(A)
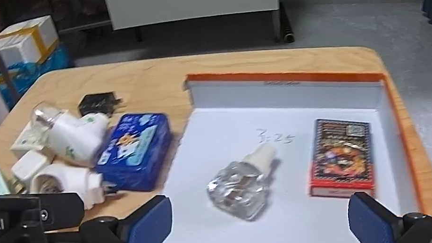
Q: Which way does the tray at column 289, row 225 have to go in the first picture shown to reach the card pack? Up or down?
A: up
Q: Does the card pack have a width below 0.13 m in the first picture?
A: yep
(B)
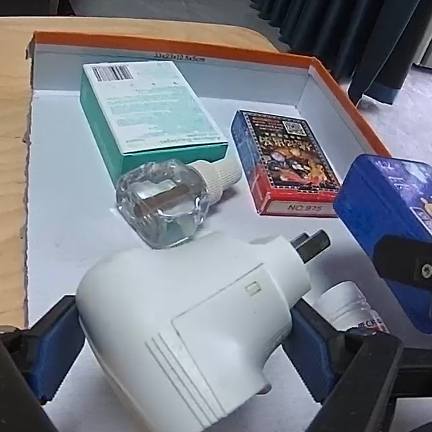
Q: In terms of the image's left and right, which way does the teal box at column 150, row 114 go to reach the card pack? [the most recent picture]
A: right
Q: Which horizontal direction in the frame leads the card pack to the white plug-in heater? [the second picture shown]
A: left
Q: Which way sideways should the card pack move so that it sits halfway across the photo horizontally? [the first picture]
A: left
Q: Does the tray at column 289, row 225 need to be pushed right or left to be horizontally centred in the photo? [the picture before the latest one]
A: left
